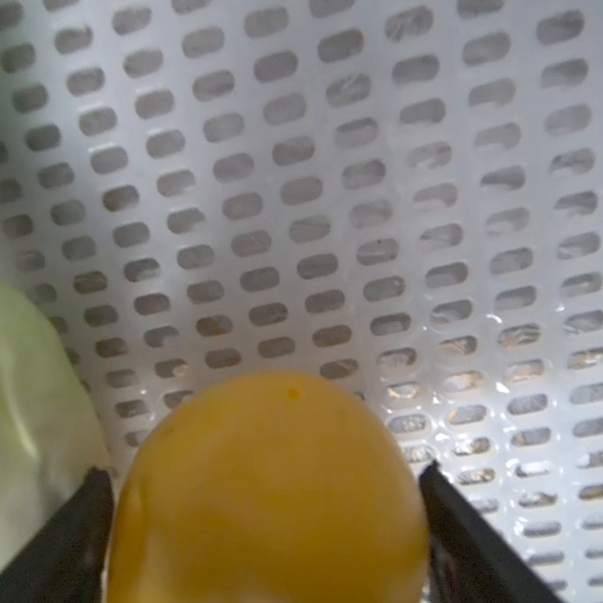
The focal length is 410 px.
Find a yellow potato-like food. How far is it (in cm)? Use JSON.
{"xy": [271, 531], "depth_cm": 6.8}
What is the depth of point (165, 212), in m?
0.106
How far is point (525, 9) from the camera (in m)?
0.088
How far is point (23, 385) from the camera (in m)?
0.083
